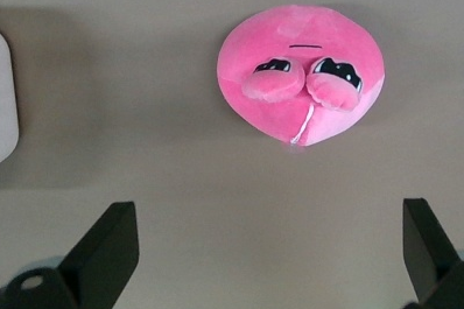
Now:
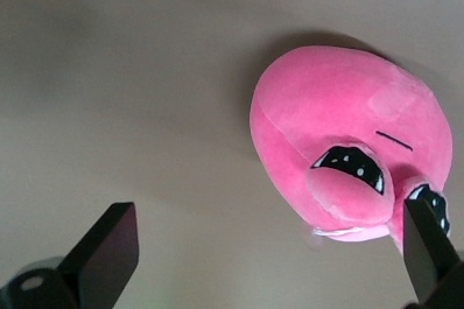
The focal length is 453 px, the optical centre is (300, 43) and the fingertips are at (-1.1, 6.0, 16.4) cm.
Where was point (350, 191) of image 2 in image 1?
[263, 77]
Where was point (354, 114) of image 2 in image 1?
[270, 43]
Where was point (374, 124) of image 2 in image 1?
[286, 42]
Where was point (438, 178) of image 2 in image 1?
[357, 62]
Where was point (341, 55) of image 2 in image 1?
[255, 16]
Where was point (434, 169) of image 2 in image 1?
[348, 56]
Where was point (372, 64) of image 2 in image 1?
[277, 10]
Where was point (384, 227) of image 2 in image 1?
[309, 98]
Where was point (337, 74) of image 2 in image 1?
[252, 26]
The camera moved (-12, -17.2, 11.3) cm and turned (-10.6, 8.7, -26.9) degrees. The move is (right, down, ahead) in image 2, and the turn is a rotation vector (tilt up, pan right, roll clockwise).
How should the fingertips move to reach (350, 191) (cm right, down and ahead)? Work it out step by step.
Same point in image 1: (263, 77)
Lens distortion: small
Without the rotation = (263, 77) rotated by (10.6, -8.7, 26.9) degrees = (202, -42)
Shift in y = -42 - 191 = -233 px
Pixels from centre = -42 - 43 = -85 px
Depth = (focal length * move down - pixels from centre * move ahead) / shift = (453 * (-17.2) - (-85) * 11.3) / (-233) = (-7791.6 - (-960.5)) / (-233) = -6831.1 / (-233) = 29.3 cm
Right of the camera = (x - centre x) * depth / focal length = (350 - 300) * 29.3 / 453 = 3.2 cm
Down from the camera = (y - centre y) * depth / focal length = (191 - 43) * 29.3 / 453 = 9.6 cm
Offset = (right, down, depth) - fingertips = (3.2, 9.6, 29.3) - (-1.1, 6.0, 16.4) = (4.3, 3.6, 12.9) cm
Between the fingers? no
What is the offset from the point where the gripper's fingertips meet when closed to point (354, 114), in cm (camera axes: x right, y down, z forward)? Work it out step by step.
Same point in image 1: (270, 43)
Lens distortion: small
Without the rotation = (270, 43) rotated by (10.6, -8.7, 26.9) degrees = (224, -70)
Shift in y = -70 - 114 = -184 px
Pixels from centre = -70 - 43 = -113 px
Depth = (focal length * move down - pixels from centre * move ahead) / shift = (453 * (-17.2) - (-113) * 11.3) / (-184) = (-7791.6 - (-1276.9)) / (-184) = -6514.7 / (-184) = 35.4 cm
Right of the camera = (x - centre x) * depth / focal length = (354 - 300) * 35.4 / 453 = 4.2 cm
Down from the camera = (y - centre y) * depth / focal length = (114 - 43) * 35.4 / 453 = 5.5 cm
Offset = (right, down, depth) - fingertips = (4.2, 5.5, 35.4) - (-1.1, 6.0, 16.4) = (5.3, -0.5, 19.0) cm
Between the fingers? no
